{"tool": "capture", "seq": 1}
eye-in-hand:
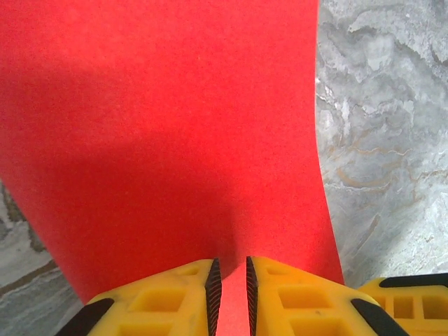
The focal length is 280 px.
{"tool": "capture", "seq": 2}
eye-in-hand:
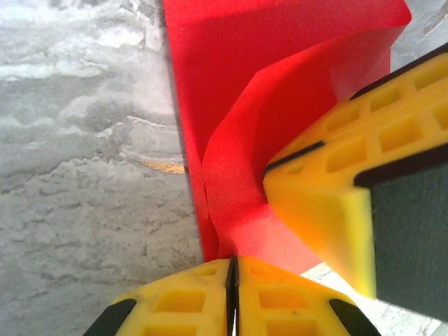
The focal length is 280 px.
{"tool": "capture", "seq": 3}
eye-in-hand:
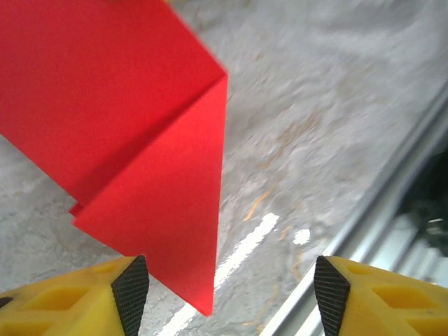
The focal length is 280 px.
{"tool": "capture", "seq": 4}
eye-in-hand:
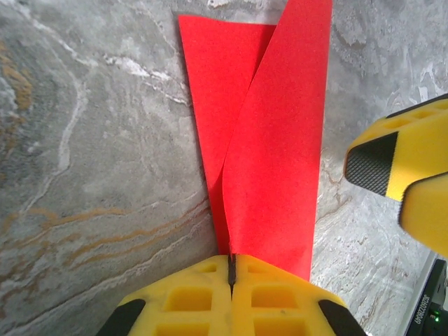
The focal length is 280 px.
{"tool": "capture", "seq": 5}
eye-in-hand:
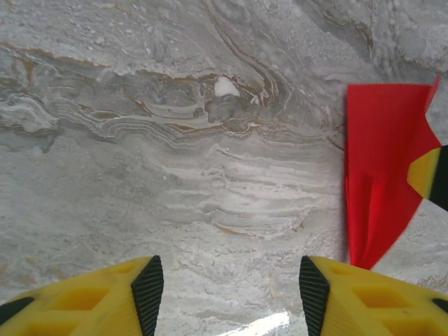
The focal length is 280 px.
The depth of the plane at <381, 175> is 25.2 cm.
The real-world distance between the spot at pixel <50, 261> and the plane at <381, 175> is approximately 26.6 cm.
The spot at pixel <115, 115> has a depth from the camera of 18.5 cm.
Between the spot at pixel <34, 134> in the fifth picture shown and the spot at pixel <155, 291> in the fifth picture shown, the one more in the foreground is the spot at pixel <155, 291> in the fifth picture shown.
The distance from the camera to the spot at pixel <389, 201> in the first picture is 15.8 cm.
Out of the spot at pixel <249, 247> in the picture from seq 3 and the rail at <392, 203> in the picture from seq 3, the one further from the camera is the rail at <392, 203> in the picture from seq 3.
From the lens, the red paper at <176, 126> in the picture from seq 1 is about 7.7 cm away.
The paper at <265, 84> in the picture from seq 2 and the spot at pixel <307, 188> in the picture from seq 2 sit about 3.8 cm from each other.
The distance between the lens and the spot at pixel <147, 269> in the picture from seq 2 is 7.9 cm.
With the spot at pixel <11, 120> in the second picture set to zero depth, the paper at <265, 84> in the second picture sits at 2.7 cm.
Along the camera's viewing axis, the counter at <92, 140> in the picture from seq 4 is 6.5 cm out.
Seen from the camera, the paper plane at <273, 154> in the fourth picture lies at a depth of 10.8 cm.
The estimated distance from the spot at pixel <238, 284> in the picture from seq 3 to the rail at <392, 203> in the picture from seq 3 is 16.2 cm.
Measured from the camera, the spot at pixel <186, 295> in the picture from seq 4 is 7.0 cm away.
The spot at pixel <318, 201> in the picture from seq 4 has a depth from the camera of 14.0 cm.
